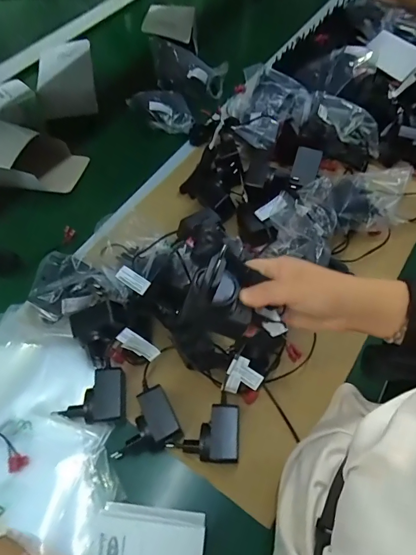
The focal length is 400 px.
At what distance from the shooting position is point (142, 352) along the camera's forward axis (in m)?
0.450

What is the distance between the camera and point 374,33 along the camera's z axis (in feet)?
2.618

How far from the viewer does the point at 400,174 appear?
558 mm

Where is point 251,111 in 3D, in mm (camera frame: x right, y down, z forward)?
(78, -296, 705)

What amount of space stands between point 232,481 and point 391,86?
727 millimetres

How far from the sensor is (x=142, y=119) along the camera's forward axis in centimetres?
75.9

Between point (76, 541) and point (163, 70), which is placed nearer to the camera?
point (76, 541)

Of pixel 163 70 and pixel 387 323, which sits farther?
pixel 163 70

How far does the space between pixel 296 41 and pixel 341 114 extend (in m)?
0.237

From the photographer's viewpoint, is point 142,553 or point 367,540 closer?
point 367,540

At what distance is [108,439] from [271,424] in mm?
186

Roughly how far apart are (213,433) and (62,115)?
0.659 metres

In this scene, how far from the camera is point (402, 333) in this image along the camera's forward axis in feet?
1.129

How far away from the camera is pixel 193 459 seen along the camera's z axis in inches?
17.20

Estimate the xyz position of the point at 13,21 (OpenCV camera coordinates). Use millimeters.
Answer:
(-521, -686, 1063)

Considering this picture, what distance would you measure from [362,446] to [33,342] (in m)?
0.389

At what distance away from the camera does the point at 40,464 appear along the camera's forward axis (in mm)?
426

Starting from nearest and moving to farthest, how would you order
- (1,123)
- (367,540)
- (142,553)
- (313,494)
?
(367,540) → (313,494) → (142,553) → (1,123)

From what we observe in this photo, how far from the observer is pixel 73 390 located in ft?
1.532

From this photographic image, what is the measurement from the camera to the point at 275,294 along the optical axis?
345 mm

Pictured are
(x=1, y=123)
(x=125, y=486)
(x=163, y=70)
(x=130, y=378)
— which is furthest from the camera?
(x=163, y=70)

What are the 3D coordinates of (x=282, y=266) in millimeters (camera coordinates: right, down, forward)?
(67, -10, 355)

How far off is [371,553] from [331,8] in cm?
97.3
